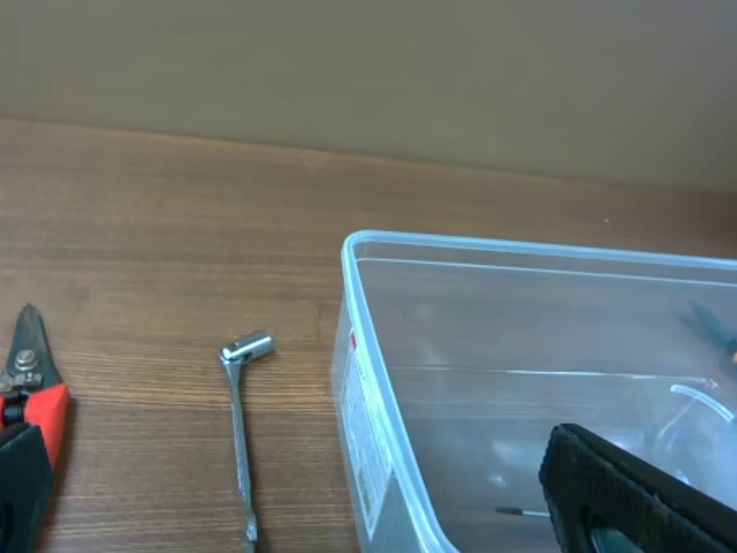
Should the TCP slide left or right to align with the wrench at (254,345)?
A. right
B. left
B

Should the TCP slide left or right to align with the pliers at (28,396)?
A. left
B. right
A

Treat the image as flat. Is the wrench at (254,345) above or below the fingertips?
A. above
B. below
A

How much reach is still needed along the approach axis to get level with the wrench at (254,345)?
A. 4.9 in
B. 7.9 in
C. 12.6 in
B

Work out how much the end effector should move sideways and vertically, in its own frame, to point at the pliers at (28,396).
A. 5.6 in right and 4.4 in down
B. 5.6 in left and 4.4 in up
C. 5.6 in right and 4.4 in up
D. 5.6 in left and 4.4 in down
D

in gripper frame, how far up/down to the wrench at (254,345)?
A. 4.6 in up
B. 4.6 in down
B

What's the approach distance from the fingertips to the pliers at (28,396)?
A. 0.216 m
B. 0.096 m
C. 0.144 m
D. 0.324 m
C

